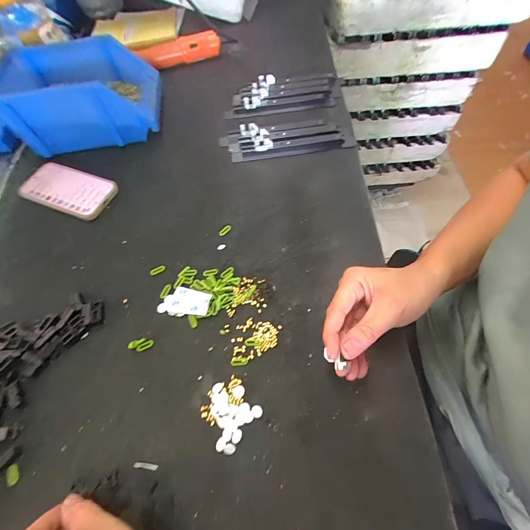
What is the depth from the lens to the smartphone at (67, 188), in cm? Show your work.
Edges: (28, 178), (108, 204)
True size across the view ~ 14.0 cm
Size in pixels = sqrt((108 - 28)**2 + (204 - 178)**2) = 84 px
Focal length ~ 280 px
Depth = focal length * true size / size in pixels = 280 * 14.0 / 84 = 46.7 cm
